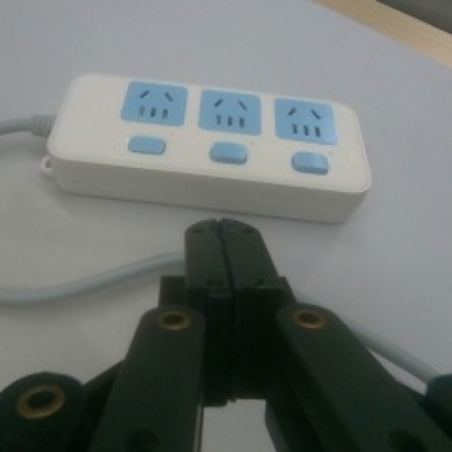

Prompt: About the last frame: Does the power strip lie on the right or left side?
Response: Left.

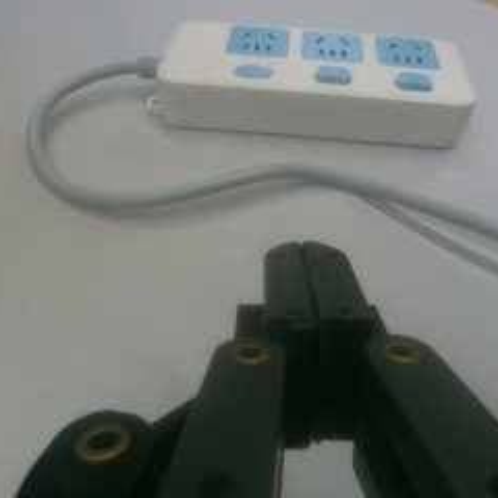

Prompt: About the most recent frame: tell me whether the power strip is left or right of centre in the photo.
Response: Right.

